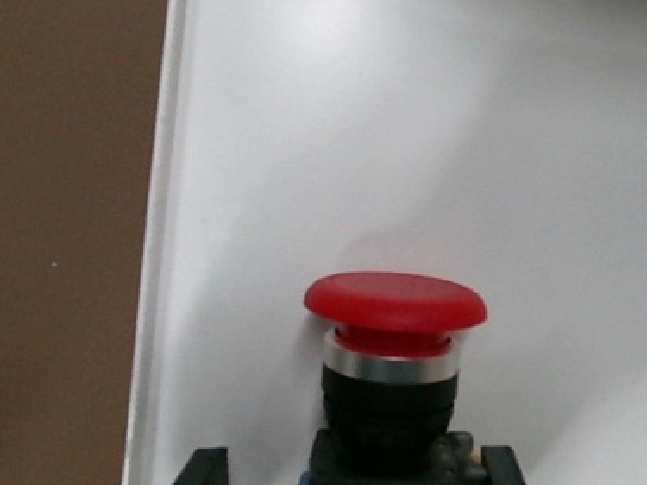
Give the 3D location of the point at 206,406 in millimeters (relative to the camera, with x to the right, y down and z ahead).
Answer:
(-28, 39, 164)

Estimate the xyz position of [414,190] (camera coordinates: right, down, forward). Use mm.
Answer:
(22, -12, 157)

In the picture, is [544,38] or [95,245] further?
[95,245]

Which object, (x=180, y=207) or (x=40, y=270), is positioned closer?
(x=180, y=207)

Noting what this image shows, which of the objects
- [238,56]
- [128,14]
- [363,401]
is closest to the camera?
[363,401]

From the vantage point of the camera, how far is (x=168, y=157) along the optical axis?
0.520ft

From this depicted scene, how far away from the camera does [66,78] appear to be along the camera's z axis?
30.2 centimetres

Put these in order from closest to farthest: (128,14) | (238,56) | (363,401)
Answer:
(363,401)
(238,56)
(128,14)

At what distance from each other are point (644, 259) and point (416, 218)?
0.057 meters

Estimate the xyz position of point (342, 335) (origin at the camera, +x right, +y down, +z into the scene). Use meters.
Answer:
(0.004, 0.019, 0.139)

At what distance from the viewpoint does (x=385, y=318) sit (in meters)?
0.127

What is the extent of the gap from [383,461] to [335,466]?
1.0cm

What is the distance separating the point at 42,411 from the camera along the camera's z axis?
12.43 inches

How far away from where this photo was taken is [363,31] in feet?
0.507

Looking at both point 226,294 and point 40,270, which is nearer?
point 226,294

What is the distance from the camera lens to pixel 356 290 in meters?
0.133

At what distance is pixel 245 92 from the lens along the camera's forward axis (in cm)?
15.6

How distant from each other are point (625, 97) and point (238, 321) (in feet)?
0.352

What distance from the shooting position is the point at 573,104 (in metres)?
0.154

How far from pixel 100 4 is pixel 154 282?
0.187 metres

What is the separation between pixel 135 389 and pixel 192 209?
0.046 metres

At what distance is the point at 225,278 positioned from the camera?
161 mm
